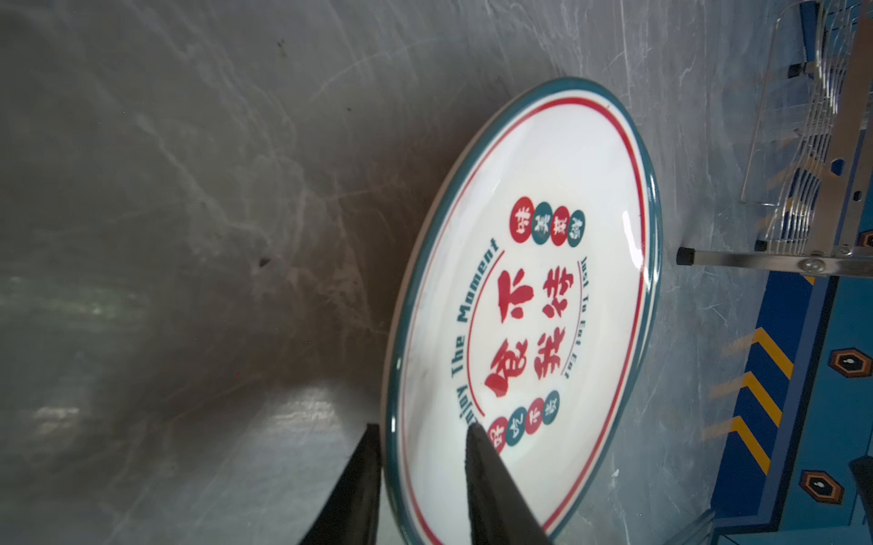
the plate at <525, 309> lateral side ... Right.
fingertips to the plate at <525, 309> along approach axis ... 6.3 cm.
